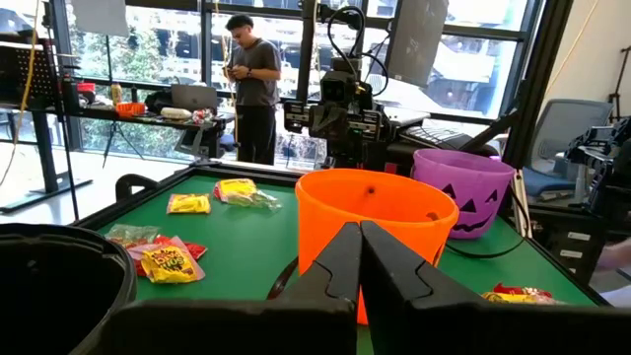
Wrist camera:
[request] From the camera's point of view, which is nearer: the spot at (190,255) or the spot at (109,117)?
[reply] Pretty sure it's the spot at (190,255).
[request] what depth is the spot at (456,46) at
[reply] Depth: 310 cm.
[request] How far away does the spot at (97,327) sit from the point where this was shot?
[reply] 14 cm or so.
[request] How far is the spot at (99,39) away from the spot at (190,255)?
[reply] That's roughly 379 cm.
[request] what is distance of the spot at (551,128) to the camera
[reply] The depth is 260 cm.
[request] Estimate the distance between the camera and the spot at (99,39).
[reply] Estimated at 321 cm.
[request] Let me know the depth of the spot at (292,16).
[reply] It's 308 cm away.
